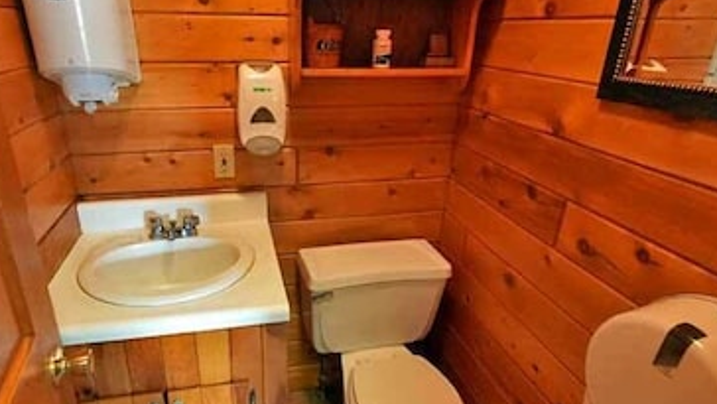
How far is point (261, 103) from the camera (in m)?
1.326
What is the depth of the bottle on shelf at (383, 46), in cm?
136.5
